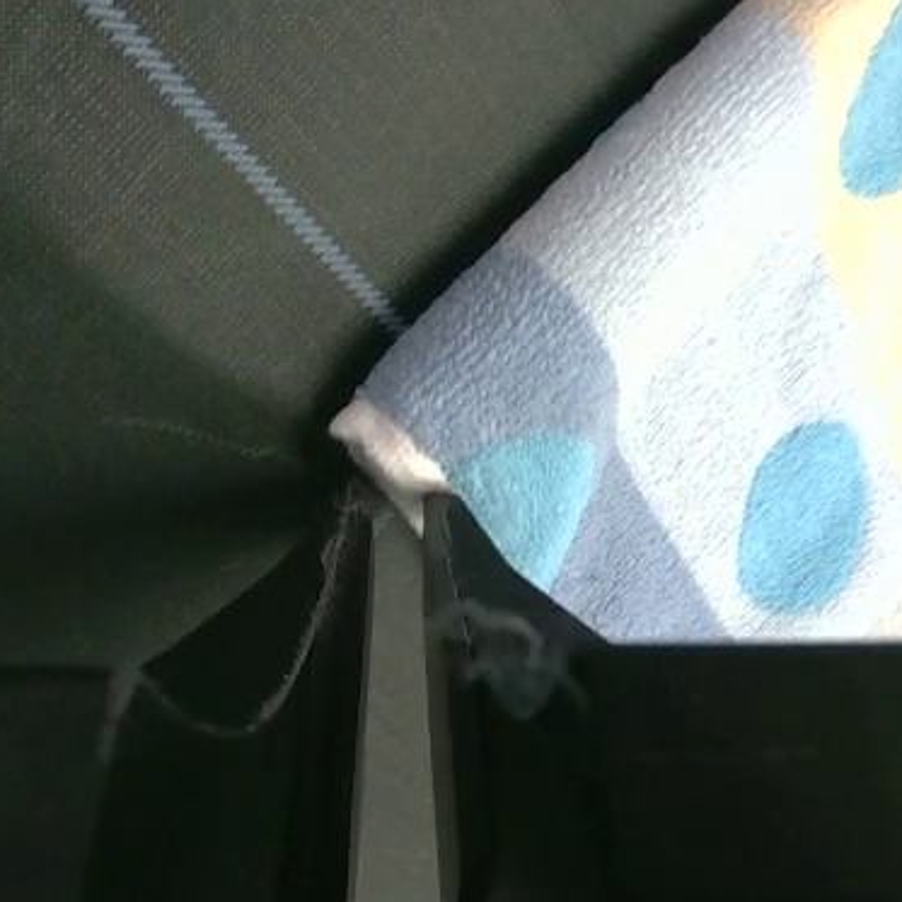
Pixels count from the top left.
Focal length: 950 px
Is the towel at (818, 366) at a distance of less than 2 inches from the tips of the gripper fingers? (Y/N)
N

